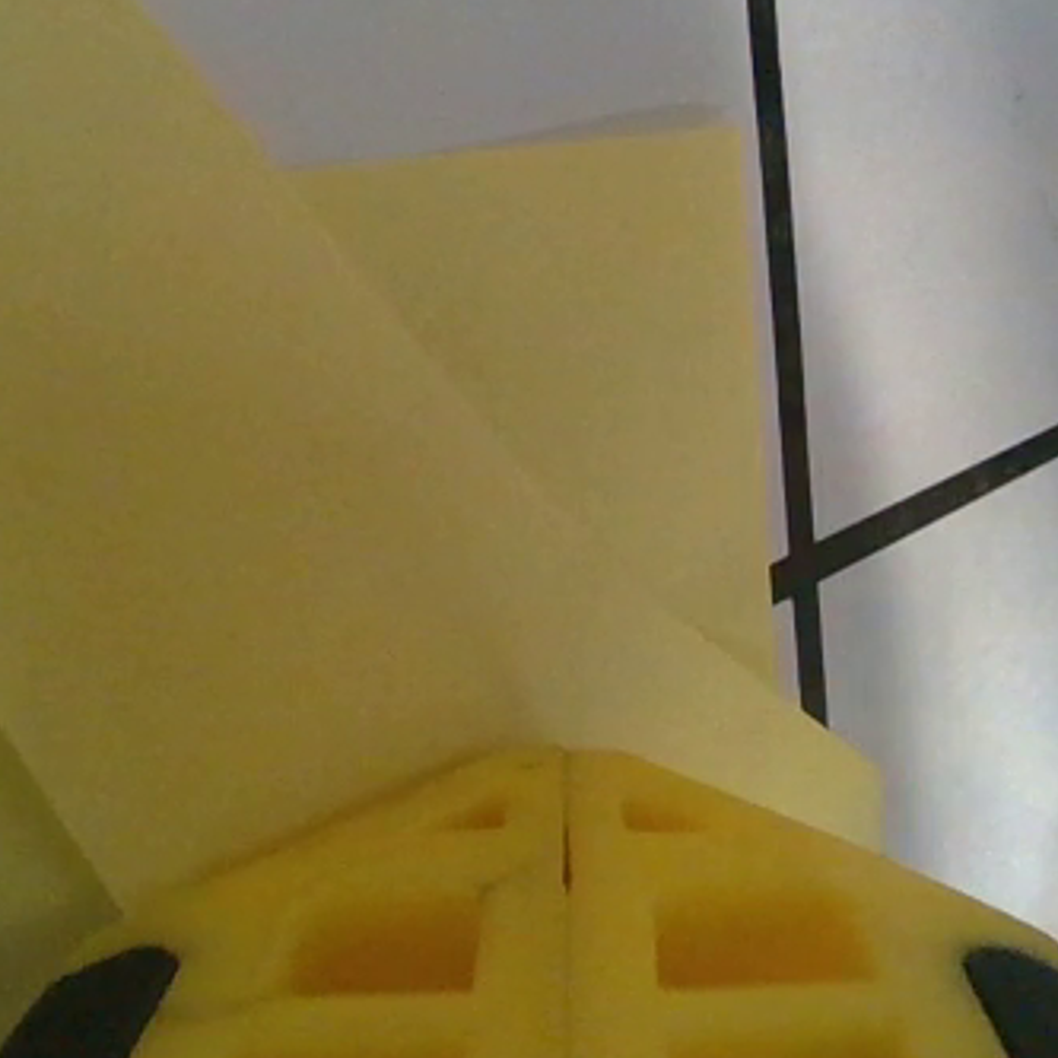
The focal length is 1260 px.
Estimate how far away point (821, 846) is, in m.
0.075
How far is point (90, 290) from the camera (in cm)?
7.0
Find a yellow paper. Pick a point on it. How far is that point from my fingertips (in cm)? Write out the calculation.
Where the fingertips would meet: pixel (550, 814), depth ≈ 9.4 cm
Yellow paper: pixel (214, 538), depth ≈ 7.6 cm
Forward = object depth - fingertip depth = 7.6 - 9.4 = -1.8 cm
Right of the fingertips ≈ -2.1 cm
Down from the fingertips ≈ -2.3 cm
Straight-line distance = sqrt(forward^2 + right^2 + down^2) = sqrt((-1.8)^2 + (-2.1)^2 + (-2.3)^2) = 3.6 cm
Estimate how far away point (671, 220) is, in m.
0.103
